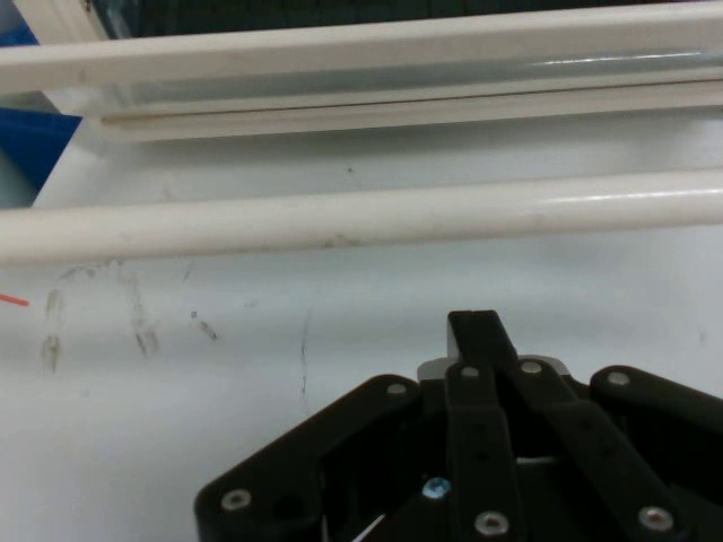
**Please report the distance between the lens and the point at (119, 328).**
~41.6 centimetres

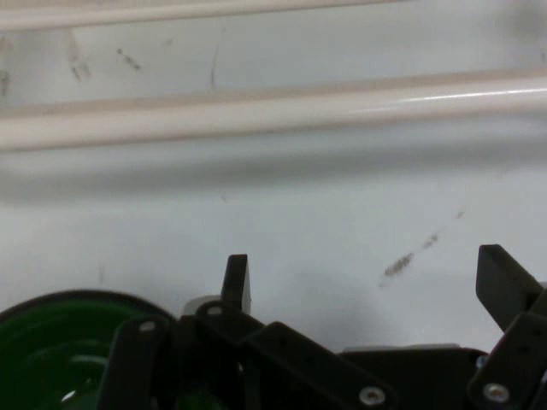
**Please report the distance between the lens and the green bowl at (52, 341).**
~24.6 centimetres

